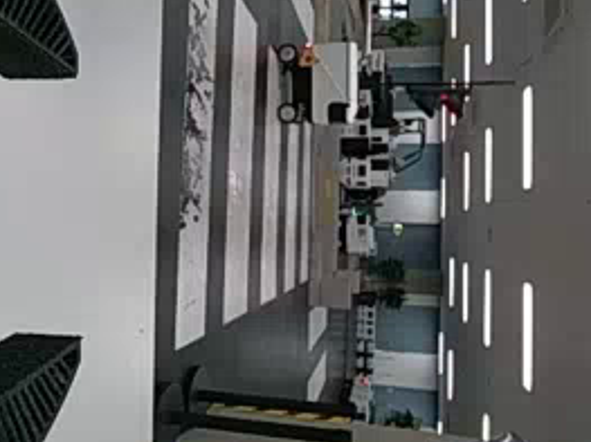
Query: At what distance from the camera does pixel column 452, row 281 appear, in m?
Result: 12.16
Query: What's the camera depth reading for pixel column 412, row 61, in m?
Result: 13.77
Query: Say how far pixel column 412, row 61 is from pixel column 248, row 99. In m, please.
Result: 11.38
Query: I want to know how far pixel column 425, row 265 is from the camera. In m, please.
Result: 13.59
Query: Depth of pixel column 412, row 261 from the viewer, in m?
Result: 13.69
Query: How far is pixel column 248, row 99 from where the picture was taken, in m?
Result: 3.58
